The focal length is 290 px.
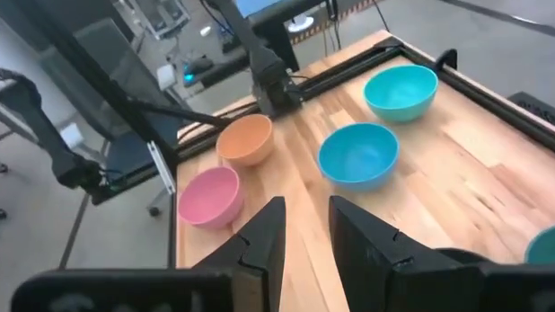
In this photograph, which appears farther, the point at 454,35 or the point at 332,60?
the point at 454,35

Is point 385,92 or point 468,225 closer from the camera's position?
point 468,225

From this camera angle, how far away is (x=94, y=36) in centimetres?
151.8

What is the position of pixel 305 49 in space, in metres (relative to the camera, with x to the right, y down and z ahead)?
(0.254, -0.952, 2.611)

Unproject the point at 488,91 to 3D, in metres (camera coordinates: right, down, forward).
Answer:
(0.443, -0.136, 0.606)

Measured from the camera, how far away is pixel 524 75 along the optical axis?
173.2 centimetres

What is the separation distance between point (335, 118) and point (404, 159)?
0.221m

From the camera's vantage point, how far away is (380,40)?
35.15 inches

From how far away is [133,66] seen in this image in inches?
62.54

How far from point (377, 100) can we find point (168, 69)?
908 mm

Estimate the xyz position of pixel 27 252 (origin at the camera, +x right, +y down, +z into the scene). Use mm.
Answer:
(-1959, 752, 2259)

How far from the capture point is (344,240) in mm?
87

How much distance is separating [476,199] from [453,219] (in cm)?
5.5

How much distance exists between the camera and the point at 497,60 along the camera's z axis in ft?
6.216

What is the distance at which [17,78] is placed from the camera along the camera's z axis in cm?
69.5

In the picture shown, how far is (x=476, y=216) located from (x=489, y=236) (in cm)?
3.6

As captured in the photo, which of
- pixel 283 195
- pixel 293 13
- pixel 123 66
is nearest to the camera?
pixel 283 195

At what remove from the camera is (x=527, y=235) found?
41.9cm

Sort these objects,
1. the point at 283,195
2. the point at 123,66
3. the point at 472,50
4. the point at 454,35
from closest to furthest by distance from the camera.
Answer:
the point at 283,195 < the point at 123,66 < the point at 472,50 < the point at 454,35

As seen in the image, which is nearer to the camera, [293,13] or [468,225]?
[468,225]

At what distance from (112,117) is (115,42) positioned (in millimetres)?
431

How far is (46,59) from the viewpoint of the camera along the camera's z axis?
1.464 meters

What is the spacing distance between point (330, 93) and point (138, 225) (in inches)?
69.09
